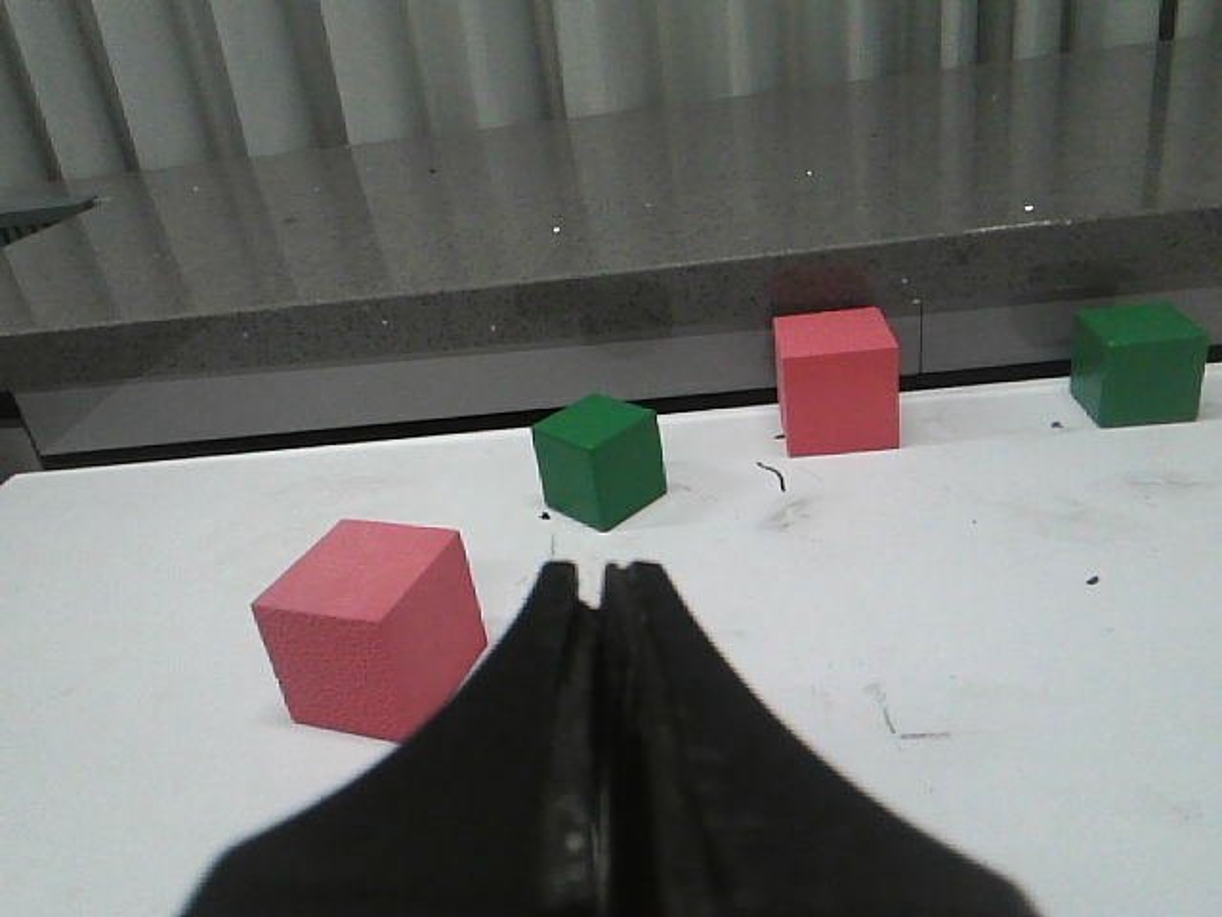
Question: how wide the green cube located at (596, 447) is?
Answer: 6.3 cm

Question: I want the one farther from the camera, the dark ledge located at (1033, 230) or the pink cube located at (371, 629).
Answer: the dark ledge

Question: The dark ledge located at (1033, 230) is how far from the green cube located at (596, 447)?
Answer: 27.5 cm

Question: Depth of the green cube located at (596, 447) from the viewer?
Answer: 46.0 cm

